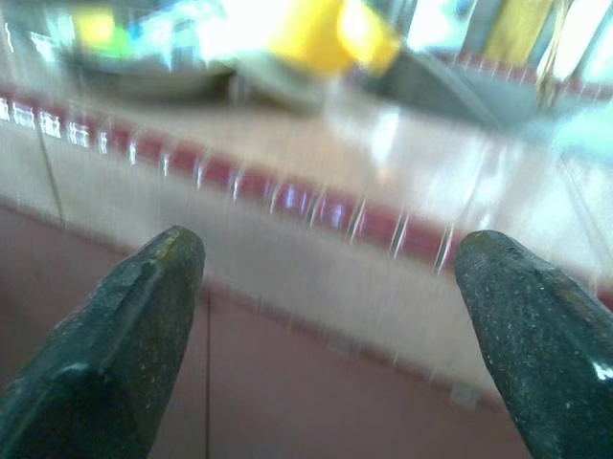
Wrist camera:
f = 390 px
1. What depth does the camera see the spot at pixel (194, 205) at?
18.8 cm.
2. What distance separates the spot at pixel (366, 29) from the camera?
That's 20.7 cm.
3. Estimate the distance between the camera and the spot at pixel (547, 135).
Somewhere near 47.5 cm.
4. What distance separates the spot at pixel (81, 165) from the camera?
20.5 cm, roughly.
